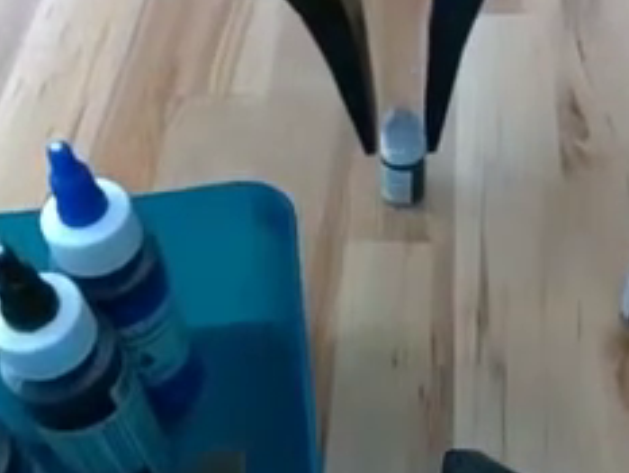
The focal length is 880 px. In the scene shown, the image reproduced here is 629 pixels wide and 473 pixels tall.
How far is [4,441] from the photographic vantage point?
0.232m

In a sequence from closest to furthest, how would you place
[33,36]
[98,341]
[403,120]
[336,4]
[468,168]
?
[98,341]
[336,4]
[403,120]
[468,168]
[33,36]

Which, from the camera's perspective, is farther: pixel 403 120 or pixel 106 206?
pixel 403 120

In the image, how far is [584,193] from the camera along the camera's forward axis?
37.2 cm

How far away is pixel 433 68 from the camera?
31.8 centimetres

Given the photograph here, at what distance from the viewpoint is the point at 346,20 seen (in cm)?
31.3

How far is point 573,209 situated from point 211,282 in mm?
153

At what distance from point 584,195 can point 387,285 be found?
93 mm

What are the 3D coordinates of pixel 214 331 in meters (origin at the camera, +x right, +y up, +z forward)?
(-0.039, -0.037, 0.334)

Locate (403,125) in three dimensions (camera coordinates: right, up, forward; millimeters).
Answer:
(33, 41, 342)

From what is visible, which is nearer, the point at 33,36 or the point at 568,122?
the point at 568,122

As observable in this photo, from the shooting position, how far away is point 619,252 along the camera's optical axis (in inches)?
13.81

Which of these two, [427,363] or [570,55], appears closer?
[427,363]

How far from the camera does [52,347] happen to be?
226 millimetres

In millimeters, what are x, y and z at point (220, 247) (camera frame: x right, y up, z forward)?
(-34, -4, 313)

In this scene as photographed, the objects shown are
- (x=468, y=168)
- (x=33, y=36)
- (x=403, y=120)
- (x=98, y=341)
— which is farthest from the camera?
(x=33, y=36)

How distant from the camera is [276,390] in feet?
1.045

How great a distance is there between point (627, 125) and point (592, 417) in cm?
14.8

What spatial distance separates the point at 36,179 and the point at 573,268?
0.241m

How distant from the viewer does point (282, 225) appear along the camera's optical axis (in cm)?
30.7

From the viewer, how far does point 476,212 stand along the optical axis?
0.371m

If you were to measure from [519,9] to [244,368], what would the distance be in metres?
0.243

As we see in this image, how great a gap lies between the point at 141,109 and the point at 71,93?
0.137ft
